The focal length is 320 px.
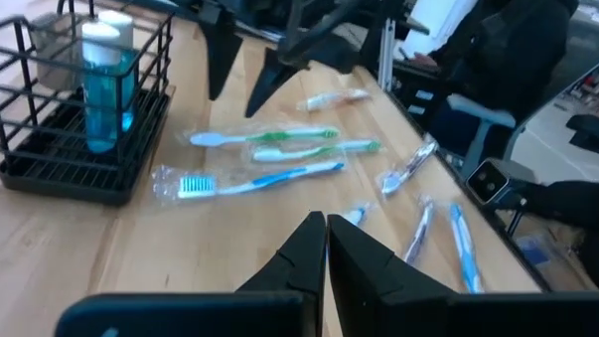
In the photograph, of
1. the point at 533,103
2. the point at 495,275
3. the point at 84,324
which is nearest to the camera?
the point at 84,324

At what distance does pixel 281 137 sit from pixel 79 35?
0.216 metres

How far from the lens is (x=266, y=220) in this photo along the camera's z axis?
0.912 ft

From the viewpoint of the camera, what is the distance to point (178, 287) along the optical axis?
0.207m

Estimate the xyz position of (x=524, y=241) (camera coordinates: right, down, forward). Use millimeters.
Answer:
(266, 86, 377)

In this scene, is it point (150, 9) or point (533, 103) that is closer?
point (150, 9)

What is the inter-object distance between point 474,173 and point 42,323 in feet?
1.440

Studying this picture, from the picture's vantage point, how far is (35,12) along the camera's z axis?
45.6 cm

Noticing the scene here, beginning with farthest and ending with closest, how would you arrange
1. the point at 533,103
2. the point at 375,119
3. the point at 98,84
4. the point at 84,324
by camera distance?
the point at 533,103, the point at 375,119, the point at 98,84, the point at 84,324

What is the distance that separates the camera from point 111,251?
0.697ft

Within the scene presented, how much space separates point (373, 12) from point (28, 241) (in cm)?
70.5

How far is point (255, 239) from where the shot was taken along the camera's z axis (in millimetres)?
259

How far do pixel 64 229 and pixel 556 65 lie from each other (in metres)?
1.412

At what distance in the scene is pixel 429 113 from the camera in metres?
0.813

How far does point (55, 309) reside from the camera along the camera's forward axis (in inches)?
6.89

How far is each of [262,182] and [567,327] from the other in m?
0.283

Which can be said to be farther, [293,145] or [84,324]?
[293,145]

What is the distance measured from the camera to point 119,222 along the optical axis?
23.2 cm

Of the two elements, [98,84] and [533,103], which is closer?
[98,84]

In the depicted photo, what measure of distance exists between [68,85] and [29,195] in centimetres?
8.5

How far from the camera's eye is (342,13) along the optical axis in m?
0.248

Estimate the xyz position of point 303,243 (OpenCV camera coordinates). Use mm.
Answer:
(1, 19, 80)

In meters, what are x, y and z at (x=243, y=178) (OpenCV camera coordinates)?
(-0.054, 0.010, 0.311)
